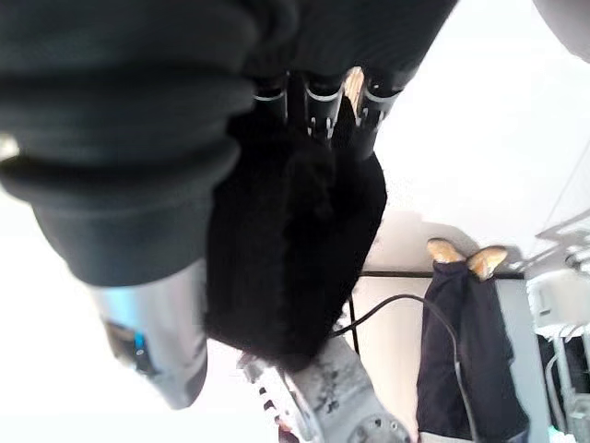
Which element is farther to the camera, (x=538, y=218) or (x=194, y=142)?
(x=538, y=218)

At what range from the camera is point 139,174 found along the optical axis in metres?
0.062

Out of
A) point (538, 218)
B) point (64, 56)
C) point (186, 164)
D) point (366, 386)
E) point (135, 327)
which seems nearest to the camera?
point (64, 56)

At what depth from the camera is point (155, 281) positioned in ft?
0.275

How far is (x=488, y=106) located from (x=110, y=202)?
80.7 centimetres

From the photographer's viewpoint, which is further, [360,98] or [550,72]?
[550,72]

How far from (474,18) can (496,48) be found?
7.7 cm

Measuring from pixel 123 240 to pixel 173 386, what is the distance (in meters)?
0.076

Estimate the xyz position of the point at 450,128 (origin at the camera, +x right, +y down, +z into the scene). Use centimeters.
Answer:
(41.1, -25.9, 70.9)

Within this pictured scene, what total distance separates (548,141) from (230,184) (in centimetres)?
87.3

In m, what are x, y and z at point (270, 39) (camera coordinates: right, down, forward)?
(-0.002, -0.046, 0.068)

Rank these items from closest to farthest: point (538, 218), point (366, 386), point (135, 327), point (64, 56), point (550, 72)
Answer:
point (64, 56) → point (135, 327) → point (366, 386) → point (550, 72) → point (538, 218)

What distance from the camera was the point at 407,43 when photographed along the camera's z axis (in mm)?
77

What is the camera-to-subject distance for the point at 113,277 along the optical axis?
80 mm

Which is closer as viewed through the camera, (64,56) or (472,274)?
(64,56)

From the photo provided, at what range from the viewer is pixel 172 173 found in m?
0.065

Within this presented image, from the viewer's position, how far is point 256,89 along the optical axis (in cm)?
12.8

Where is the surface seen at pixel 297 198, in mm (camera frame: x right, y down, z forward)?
(9, -19, 153)

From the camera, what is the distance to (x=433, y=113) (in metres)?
0.682

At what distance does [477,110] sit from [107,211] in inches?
31.85

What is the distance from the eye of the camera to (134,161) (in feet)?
0.196

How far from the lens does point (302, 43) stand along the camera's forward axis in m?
0.075

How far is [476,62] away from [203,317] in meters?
0.714
